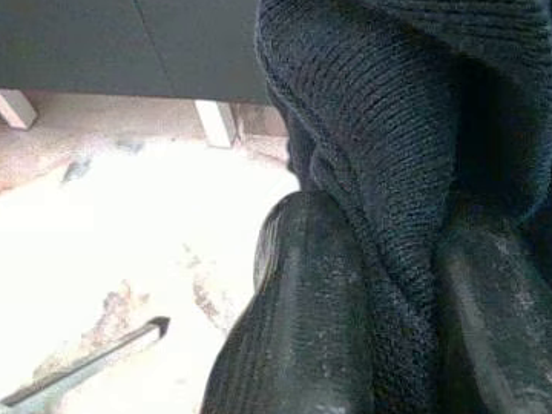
| foreground pick, the ribbed black knit near (462, 120) vs the spot at pixel (16, 243) | The ribbed black knit near (462, 120). |
| the spot at pixel (227, 256) compared to the spot at pixel (522, 66), nearer | The spot at pixel (522, 66). |
| lens-to-spot at pixel (496, 206) distance | 8cm. |
| range to the spot at pixel (396, 269) | 7cm. |
| d(the spot at pixel (396, 269), the ribbed black knit near (462, 120)) | 2cm. |
| measured depth of the spot at pixel (400, 397) | 7cm. |
